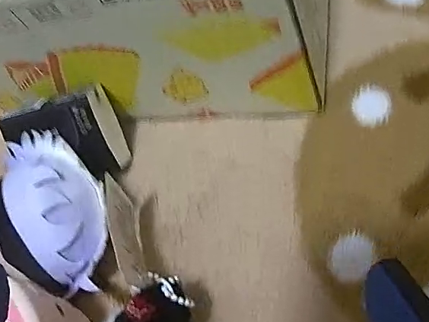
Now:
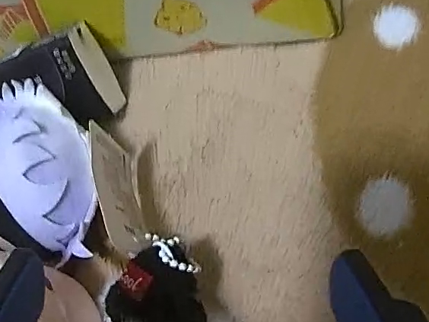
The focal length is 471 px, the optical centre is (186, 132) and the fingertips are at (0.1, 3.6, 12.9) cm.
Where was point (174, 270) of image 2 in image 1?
[174, 303]
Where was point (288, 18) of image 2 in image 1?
[279, 95]
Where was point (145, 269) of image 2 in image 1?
[149, 301]
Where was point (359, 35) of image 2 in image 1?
[338, 112]
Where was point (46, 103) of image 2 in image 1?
[63, 154]
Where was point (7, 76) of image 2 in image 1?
[27, 126]
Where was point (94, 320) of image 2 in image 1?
out of view
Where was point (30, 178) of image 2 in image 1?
[48, 219]
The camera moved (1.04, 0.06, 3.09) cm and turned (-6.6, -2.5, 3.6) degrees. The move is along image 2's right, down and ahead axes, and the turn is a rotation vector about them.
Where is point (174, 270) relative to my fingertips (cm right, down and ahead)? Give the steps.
Match in image 1: (174, 303)
Lens distortion: small
Corrected for the turn = (174, 303) rotated by (6.6, 2.5, -3.6) degrees = (203, 244)
Parallax in x = 203 - 174 = 29 px
Pixels from centre = 203 - 186 = 17 px
Depth = (focal length * move right - pixels from centre * move ahead) / parallax = (471 * 1.04 - 17 * 3.09) / 29 = (489.84 - 52.53) / 29 = 437.31 / 29 = 15.1 cm
Right of the camera = (x - centre x) * depth / focal length = (174 - 186) * 15.1 / 471 = -0.4 cm
Down from the camera = (y - centre y) * depth / focal length = (270 - 132) * 15.1 / 471 = 4.4 cm
From the fingertips = (right, down, depth) - fingertips = (-0.4, 4.4, 15.1) - (0.1, 3.6, 12.9) = (-0.5, 0.8, 2.2) cm
Would the fingertips close on that exact spot? no
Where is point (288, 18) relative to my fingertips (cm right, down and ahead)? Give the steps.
Match in image 1: (279, 95)
Lens distortion: too large to triangulate
Estimated depth: about 18.4 cm
Right of the camera: about 4.1 cm
Down from the camera: about -4.6 cm
From the fingertips = (right, down, depth) - fingertips = (4.1, -4.6, 18.4) - (0.1, 3.6, 12.9) = (4.0, -8.2, 5.5) cm
Would the fingertips close on that exact spot? no
